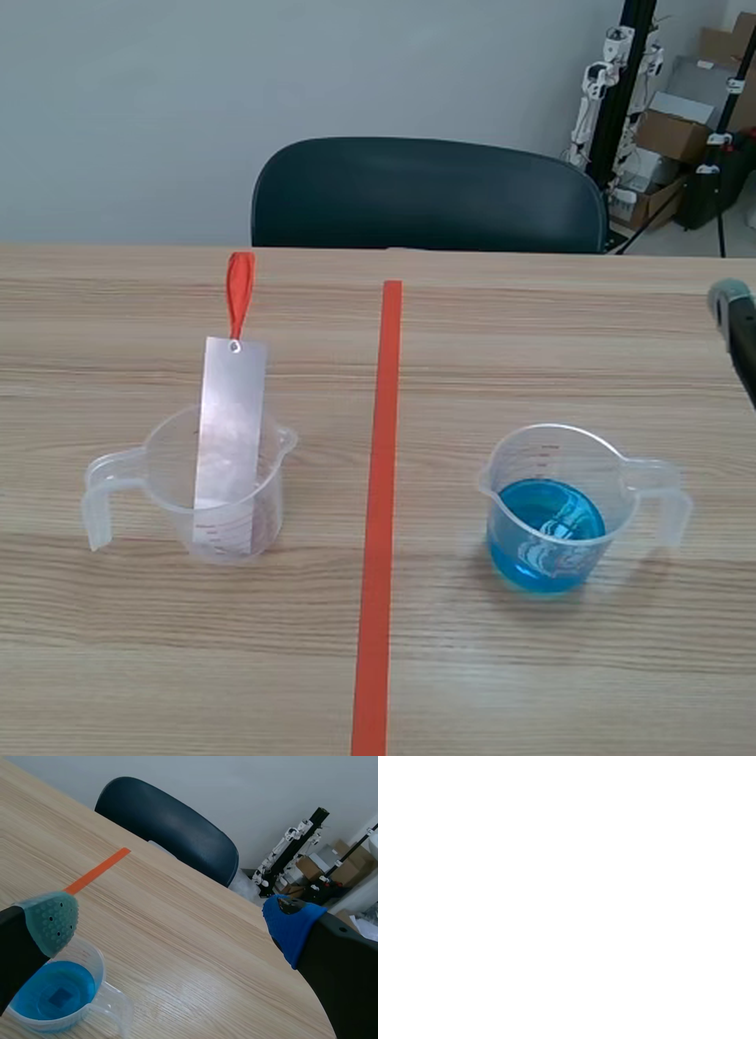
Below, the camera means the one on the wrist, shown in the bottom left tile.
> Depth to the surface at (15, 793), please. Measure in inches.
20.1
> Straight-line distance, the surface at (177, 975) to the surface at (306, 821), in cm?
152.4
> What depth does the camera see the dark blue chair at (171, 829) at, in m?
0.629
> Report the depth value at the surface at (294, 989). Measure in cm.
45.0
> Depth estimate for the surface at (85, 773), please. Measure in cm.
98.7
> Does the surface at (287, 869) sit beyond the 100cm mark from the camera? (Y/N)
Y
